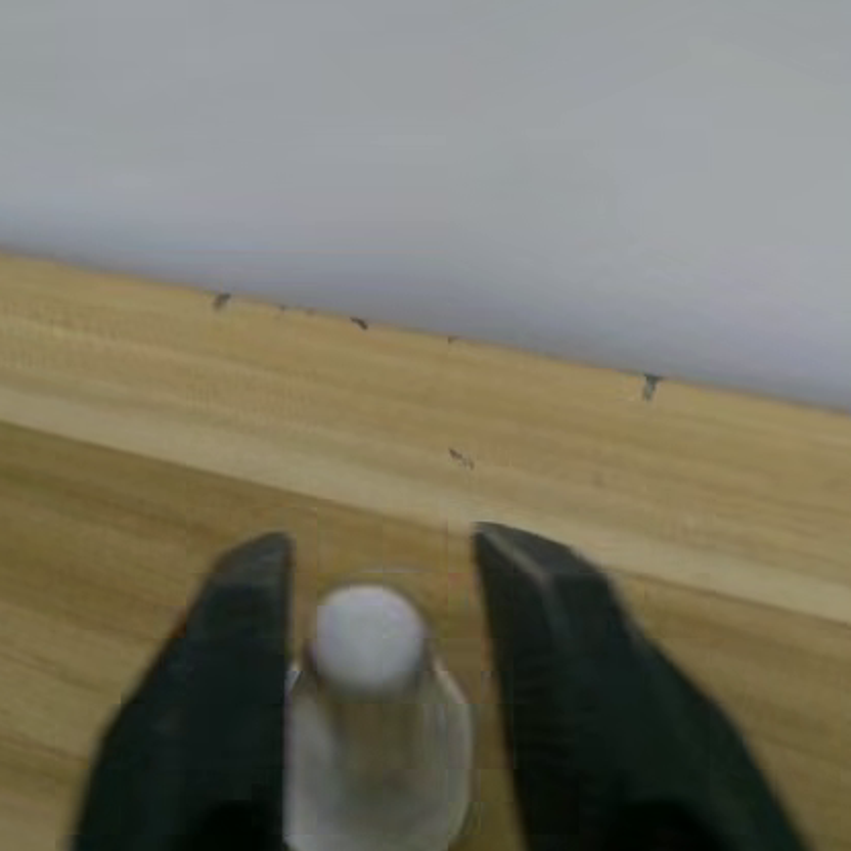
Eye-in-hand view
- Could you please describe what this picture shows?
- A blurry close-up shows a clear, rounded object with a white top between two dark gripper fingers, over a wood-grain surface that meets a plain grey area.
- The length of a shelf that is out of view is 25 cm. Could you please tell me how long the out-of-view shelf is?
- 25 cm
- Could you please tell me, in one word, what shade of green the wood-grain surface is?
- Tan
- Width of the small white cap at x=371, y=639 please.
- 1.3 centimetres
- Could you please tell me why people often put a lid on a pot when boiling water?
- A lid keeps the heat in, so the water boils faster.
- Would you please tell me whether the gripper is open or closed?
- It is open.
